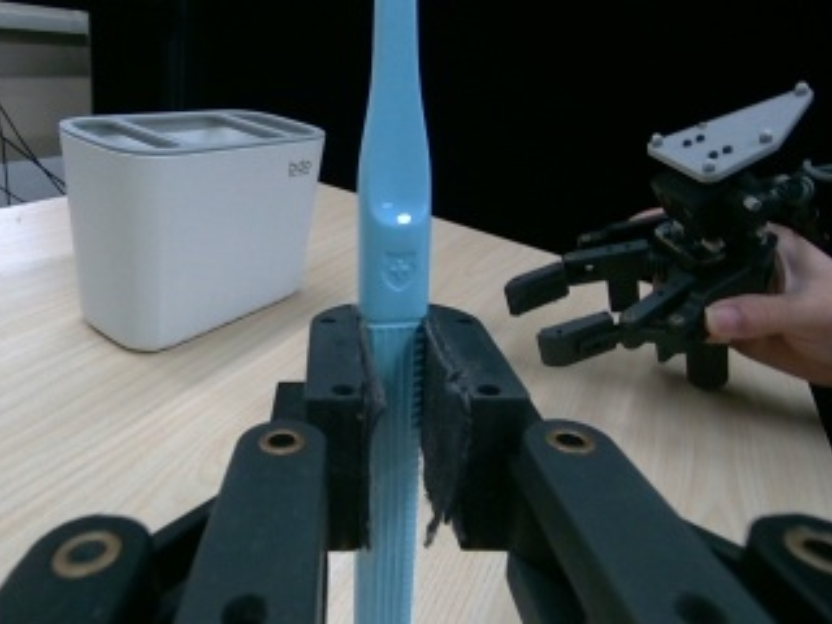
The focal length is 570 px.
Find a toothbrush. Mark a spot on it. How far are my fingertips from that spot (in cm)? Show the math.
Where the fingertips would meet: at (394, 349), depth ≈ 11.4 cm
Toothbrush: at (393, 170), depth ≈ 8.2 cm
Forward = object depth - fingertip depth = 8.2 - 11.4 = -3.2 cm
Right of the fingertips ≈ -0.3 cm
Down from the fingertips ≈ -2.8 cm
Distance = √(forward² + right² + down²) = √((-3.2)² + (-0.3)² + (-2.8)²) = 4.3 cm
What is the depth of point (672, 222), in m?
0.337
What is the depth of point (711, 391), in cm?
37.3
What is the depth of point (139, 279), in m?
0.287
